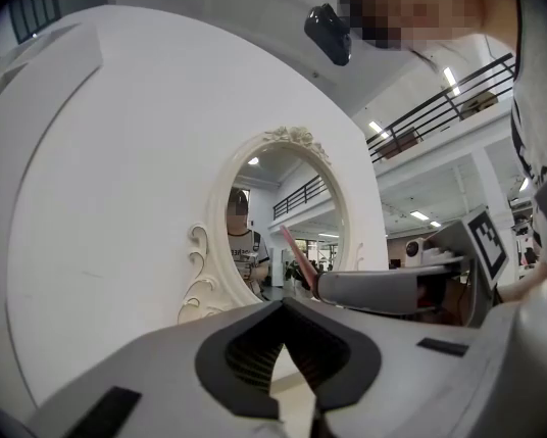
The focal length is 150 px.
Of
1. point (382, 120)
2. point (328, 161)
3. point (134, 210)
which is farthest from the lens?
point (382, 120)

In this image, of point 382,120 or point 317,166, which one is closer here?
point 317,166

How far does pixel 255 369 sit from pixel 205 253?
1.038 feet

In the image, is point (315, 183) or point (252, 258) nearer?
point (252, 258)

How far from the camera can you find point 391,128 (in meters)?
2.139

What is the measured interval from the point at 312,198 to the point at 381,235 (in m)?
0.504

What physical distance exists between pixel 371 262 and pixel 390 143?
2739mm

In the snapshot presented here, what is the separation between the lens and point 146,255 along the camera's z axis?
0.997 feet

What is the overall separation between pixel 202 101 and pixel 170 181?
0.335 meters

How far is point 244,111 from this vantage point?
0.511 meters

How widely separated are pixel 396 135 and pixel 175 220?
3417 mm

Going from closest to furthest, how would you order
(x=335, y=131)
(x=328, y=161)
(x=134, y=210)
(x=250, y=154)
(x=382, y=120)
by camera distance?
(x=134, y=210)
(x=250, y=154)
(x=328, y=161)
(x=335, y=131)
(x=382, y=120)

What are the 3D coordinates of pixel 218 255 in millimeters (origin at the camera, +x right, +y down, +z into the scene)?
(-131, 87, 349)

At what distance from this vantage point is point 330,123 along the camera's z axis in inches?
29.79

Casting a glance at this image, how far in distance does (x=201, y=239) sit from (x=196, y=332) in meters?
0.317

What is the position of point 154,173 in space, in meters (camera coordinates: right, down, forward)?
(-0.319, -0.128, 0.349)

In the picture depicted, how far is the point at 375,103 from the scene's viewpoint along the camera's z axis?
2.123 m

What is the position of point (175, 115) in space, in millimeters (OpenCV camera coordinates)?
(-318, -340, 403)

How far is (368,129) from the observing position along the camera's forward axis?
2570mm

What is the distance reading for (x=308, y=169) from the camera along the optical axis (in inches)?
23.60

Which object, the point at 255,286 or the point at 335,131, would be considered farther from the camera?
the point at 335,131

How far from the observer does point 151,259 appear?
1.006ft

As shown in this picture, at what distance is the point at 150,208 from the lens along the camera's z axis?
0.329m
